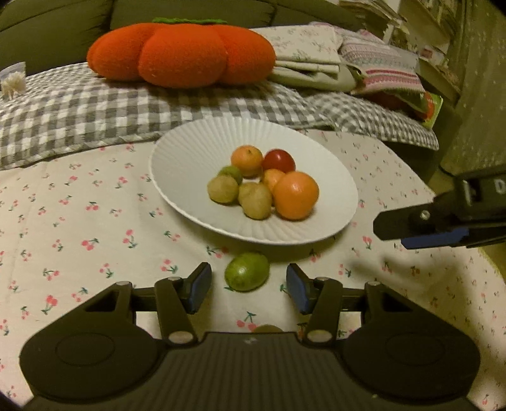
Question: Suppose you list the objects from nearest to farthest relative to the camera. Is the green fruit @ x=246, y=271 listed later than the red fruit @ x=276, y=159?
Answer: No

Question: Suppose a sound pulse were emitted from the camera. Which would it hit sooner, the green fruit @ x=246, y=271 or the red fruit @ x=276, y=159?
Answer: The green fruit

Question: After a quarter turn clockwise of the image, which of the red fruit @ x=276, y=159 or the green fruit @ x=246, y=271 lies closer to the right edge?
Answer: The red fruit

